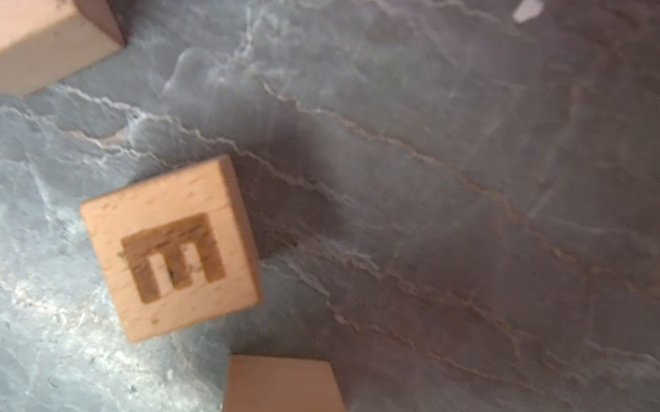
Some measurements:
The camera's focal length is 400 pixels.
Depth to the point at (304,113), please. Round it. The z-distance from the camera to the point at (304,113) is 11cm.
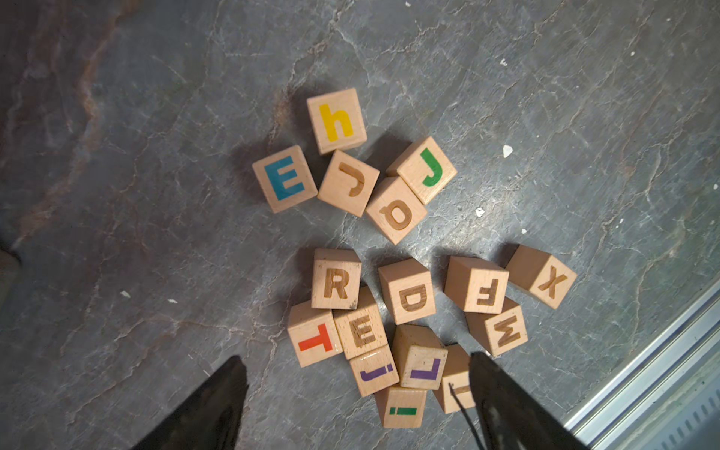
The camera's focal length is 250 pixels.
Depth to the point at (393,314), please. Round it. The z-distance from the camera to the point at (393,314) is 17cm.
